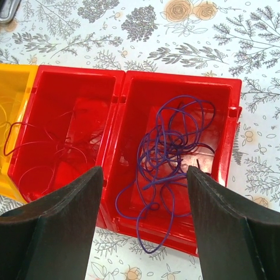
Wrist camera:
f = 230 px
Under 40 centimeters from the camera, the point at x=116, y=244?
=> yes
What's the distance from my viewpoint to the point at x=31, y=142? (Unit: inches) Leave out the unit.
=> 10.9
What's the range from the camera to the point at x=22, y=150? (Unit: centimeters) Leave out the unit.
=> 27.4
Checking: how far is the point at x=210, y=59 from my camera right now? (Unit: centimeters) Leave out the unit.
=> 30.7
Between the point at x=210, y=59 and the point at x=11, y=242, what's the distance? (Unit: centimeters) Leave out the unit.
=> 31.3
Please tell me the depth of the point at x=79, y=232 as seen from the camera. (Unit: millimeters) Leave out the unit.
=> 100
